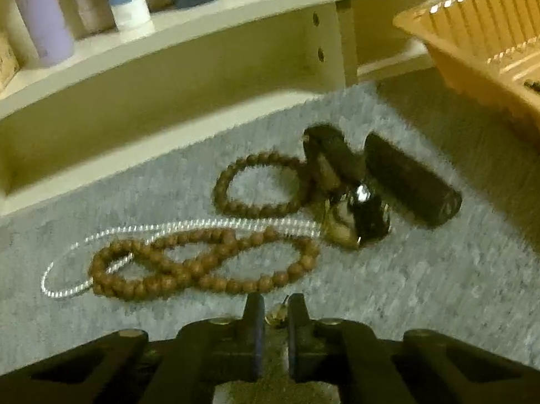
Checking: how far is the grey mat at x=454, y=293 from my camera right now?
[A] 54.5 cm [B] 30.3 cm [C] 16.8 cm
C
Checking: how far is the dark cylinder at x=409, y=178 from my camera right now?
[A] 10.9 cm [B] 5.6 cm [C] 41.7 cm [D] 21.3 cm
D
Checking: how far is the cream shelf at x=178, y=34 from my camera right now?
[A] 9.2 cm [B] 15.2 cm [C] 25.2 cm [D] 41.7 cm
C
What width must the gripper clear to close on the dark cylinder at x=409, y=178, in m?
0.025 m
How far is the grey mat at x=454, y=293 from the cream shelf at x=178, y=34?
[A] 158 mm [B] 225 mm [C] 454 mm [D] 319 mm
B
